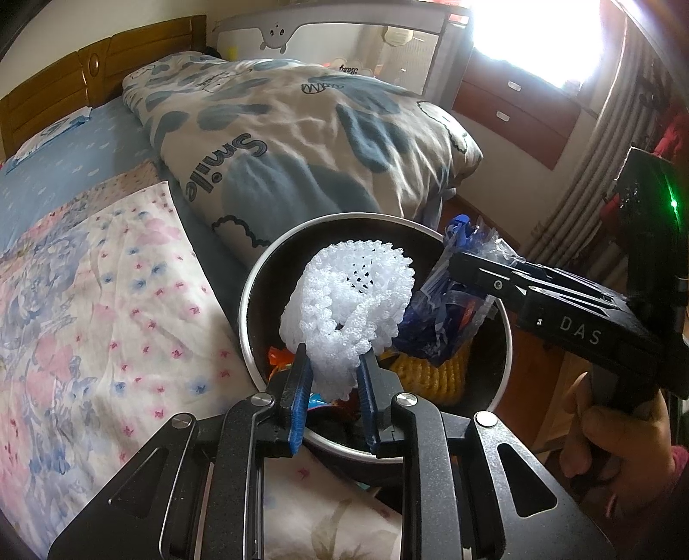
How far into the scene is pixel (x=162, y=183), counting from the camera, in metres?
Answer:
0.275
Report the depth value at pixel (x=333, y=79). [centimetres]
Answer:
48.5
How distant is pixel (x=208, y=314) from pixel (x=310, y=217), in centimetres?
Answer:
17.7
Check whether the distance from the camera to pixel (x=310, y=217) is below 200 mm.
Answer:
nope
